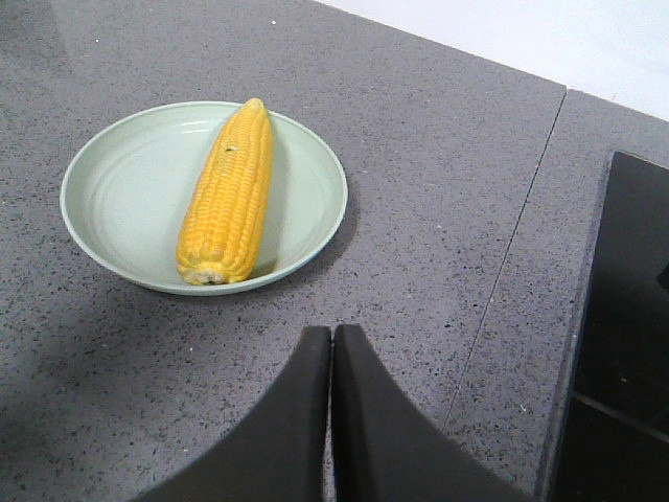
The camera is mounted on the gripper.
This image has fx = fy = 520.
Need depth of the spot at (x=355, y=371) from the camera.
~9.3 centimetres

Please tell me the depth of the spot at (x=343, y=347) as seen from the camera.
~10.3 centimetres

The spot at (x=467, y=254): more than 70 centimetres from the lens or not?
Nope

